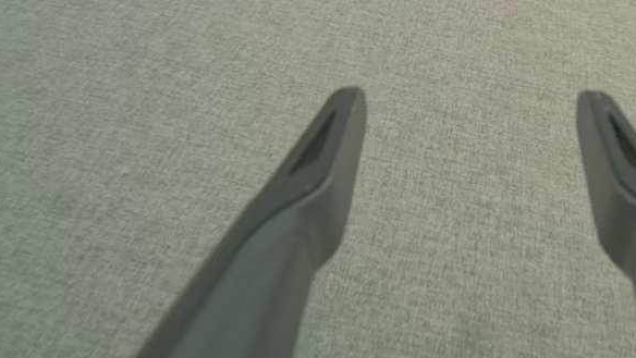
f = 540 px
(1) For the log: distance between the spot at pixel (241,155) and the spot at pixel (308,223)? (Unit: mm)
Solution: 118
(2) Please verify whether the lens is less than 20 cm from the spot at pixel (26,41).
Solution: nope
